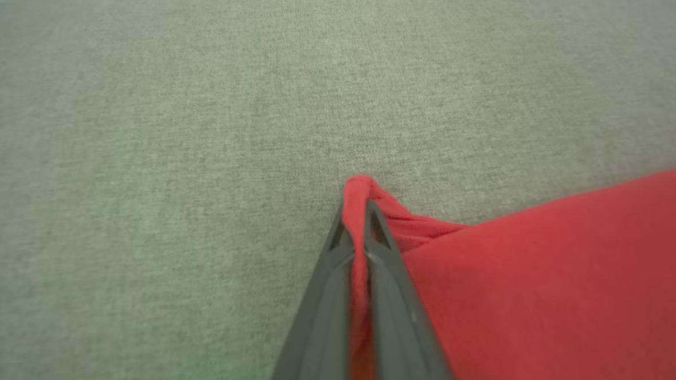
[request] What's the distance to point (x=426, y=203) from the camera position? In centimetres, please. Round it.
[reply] 9 cm
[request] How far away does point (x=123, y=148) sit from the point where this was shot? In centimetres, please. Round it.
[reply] 10 cm
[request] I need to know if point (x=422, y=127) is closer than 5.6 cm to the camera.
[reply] no
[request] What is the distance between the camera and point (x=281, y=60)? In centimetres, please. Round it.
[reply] 12 cm
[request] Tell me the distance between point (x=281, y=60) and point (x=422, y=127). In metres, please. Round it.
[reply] 0.07 m
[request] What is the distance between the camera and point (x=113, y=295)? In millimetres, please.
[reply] 81 mm
